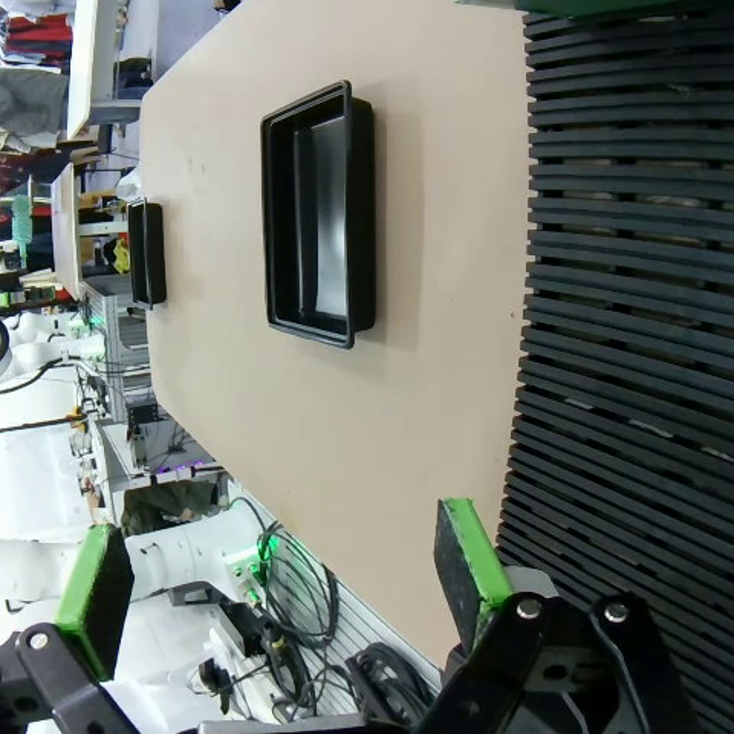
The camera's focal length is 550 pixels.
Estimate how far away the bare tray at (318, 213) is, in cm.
42.5
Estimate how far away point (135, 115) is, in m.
1.908
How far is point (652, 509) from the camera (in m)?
0.206
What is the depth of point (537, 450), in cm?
26.2
